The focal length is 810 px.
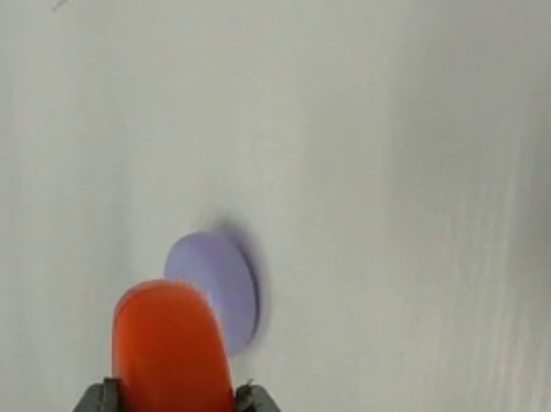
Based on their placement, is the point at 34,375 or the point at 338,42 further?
the point at 34,375

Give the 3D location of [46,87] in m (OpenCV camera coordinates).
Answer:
(-0.134, -0.069, 0.473)

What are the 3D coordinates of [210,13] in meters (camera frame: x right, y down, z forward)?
(-0.024, -0.069, 0.303)

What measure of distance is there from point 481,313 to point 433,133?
47mm

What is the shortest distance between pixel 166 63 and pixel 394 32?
137 millimetres

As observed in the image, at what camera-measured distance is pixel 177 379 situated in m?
0.131

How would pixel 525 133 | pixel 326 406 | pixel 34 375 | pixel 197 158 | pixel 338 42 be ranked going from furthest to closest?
pixel 34 375 → pixel 197 158 → pixel 326 406 → pixel 338 42 → pixel 525 133

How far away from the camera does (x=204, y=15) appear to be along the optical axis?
0.308 m

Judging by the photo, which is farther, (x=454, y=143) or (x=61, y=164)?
(x=61, y=164)

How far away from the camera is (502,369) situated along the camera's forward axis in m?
0.199

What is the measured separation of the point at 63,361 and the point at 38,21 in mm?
208

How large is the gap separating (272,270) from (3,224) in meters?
0.374

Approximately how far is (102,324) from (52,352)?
110 mm

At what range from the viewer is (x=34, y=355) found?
0.566 m

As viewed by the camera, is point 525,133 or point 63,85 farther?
point 63,85

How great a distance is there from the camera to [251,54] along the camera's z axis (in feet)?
0.927

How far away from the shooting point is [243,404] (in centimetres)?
13.2

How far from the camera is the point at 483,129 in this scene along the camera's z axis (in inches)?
7.85

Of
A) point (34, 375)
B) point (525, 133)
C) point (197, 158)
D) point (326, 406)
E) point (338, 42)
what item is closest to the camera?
point (525, 133)

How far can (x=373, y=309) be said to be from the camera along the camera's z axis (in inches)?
9.41

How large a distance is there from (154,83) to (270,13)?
3.62 inches

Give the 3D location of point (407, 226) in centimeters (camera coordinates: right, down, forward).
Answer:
(3.5, 0.6, 22.4)

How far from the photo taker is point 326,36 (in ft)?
0.810
